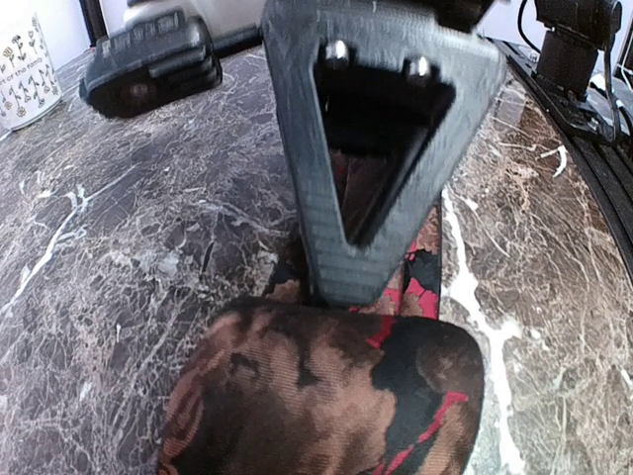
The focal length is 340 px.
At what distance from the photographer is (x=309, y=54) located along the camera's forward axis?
72 mm

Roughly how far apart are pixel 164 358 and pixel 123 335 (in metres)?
0.024

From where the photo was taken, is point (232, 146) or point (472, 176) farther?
point (232, 146)

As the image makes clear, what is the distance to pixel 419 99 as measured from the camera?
0.285ft

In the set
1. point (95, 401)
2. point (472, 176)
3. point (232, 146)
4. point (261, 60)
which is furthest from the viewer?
point (261, 60)

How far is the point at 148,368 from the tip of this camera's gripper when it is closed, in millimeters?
68

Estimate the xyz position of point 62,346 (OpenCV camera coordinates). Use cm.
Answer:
(-10.9, 4.8, 11.9)

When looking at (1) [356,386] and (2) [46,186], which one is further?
(2) [46,186]

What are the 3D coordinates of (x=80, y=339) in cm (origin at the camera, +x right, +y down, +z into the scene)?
(-10.0, 4.4, 12.1)

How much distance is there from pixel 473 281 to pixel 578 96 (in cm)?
29.1

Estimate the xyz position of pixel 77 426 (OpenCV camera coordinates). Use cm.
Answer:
(-8.9, 7.2, 9.6)

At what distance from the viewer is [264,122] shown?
230 millimetres

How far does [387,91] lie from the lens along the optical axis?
3.44 inches

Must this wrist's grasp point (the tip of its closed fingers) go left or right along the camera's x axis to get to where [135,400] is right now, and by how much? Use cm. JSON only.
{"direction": "left", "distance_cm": 6.7}

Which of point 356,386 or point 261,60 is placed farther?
point 261,60

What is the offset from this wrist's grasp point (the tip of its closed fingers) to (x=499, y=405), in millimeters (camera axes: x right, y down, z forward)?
(68, 7, 8)

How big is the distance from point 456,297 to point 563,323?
5.5 cm

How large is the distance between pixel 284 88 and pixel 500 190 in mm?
157

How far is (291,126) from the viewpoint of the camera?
7.6cm

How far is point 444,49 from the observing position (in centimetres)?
7.1

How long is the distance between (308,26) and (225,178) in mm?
128

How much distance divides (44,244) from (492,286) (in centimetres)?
24.0

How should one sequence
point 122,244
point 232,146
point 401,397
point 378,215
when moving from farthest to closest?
1. point 232,146
2. point 122,244
3. point 378,215
4. point 401,397

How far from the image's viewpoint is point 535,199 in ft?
0.563

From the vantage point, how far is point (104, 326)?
0.126m

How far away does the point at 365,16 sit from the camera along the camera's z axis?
0.071 m

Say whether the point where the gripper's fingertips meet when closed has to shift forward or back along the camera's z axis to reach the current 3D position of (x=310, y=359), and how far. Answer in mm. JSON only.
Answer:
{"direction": "back", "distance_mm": 27}
